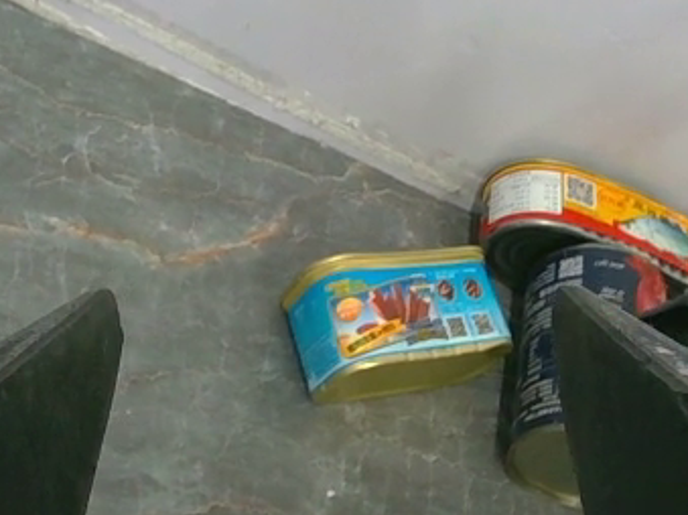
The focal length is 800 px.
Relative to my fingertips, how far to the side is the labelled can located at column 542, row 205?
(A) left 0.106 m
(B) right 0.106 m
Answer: B
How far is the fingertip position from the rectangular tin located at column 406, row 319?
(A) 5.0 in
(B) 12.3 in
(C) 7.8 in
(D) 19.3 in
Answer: C
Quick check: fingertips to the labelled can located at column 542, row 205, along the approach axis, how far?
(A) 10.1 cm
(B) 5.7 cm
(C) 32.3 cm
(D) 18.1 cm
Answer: D
